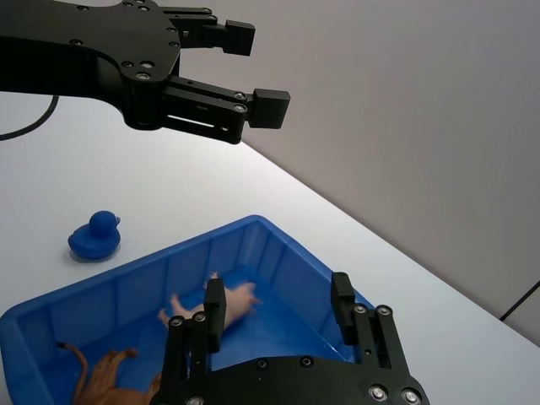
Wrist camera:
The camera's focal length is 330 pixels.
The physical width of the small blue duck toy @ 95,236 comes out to 5.6 centimetres.
